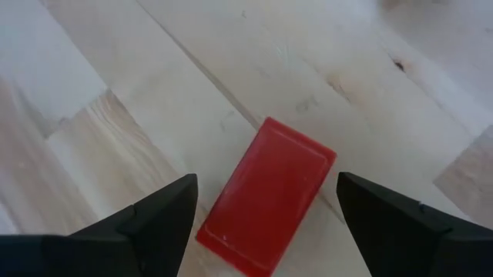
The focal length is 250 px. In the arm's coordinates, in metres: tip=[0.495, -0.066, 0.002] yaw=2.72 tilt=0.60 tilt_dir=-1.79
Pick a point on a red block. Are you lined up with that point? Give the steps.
Red block: at (250, 224)
Where the gripper would land, going straight down: (271, 184)
Gap right in the image: about -0.008 m
Gap up in the image: about -0.016 m
Image right, in the arm's axes = (cos(yaw), sin(yaw)) = (cos(2.72), sin(2.72)) = (-0.912, 0.409)
Image up, in the arm's axes = (-sin(yaw), cos(yaw)) = (-0.409, -0.912)
Move = gap right * image right + gap up * image up = -0.008 * (-0.912, 0.409) + (-0.016) * (-0.409, -0.912) = (0.014, 0.011) m
Target = tip + move = (0.495, -0.066) + (0.014, 0.011) = (0.509, -0.055) m
Distance to move = sqrt(0.014^2 + 0.011^2) = 0.018 m
Lined up (within 0.02 m)? 0.018 < 0.02, so yes
